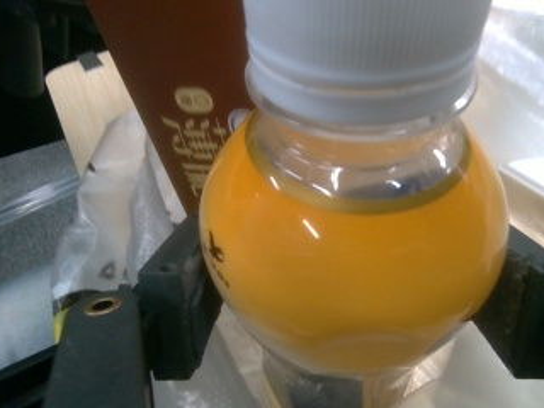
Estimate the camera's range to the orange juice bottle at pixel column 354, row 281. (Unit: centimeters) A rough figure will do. approximately 6 centimeters
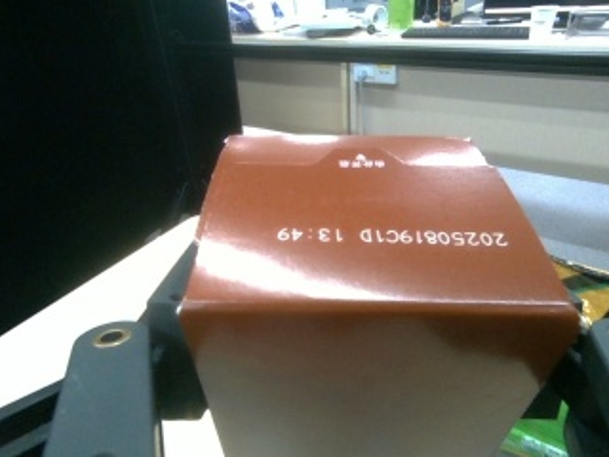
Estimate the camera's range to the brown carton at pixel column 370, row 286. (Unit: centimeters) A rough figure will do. approximately 7 centimeters
